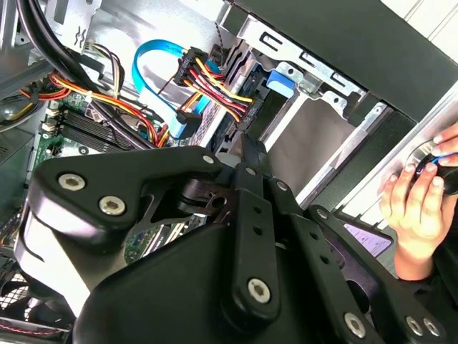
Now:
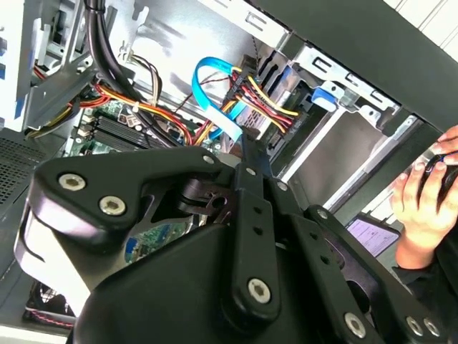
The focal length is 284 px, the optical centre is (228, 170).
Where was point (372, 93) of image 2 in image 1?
[332, 76]
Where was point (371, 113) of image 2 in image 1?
[335, 100]
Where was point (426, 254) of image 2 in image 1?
[420, 262]
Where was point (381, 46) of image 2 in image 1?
[336, 18]
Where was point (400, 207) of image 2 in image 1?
[388, 211]
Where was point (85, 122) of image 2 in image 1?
[49, 116]
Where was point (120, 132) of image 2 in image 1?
[88, 127]
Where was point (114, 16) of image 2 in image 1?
[67, 0]
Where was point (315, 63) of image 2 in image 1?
[263, 39]
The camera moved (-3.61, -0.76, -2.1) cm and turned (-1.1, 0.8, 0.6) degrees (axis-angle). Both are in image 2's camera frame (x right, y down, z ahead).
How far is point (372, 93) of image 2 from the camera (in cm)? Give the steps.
Match in image 1: (332, 76)
Lens distortion: small
Without the rotation = (332, 76) rotated by (1.1, -0.8, -0.6) degrees = (327, 69)
Disparity in x = 327 − 372 = -45 px
Pixels from centre = 327 − 228 = 99 px
Depth = (focal length × move right − pixels from centre × move ahead) ÷ disparity = (284 × (-3.61) − 99 × (-2.1)) ÷ (-45) = (-1025.24 − (-207.9)) ÷ (-45) = -817.34 ÷ (-45) = 18.2 cm
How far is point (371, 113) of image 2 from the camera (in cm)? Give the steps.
Match in image 1: (335, 100)
Lens distortion: small
Without the rotation = (335, 100) rotated by (1.1, -0.8, -0.6) degrees = (330, 93)
Disparity in x = 330 − 371 = -41 px
Pixels from centre = 330 − 228 = 102 px
Depth = (focal length × move right − pixels from centre × move ahead) ÷ disparity = (284 × (-3.61) − 102 × (-2.1)) ÷ (-41) = (-1025.24 − (-214.2)) ÷ (-41) = -811.04 ÷ (-41) = 19.8 cm
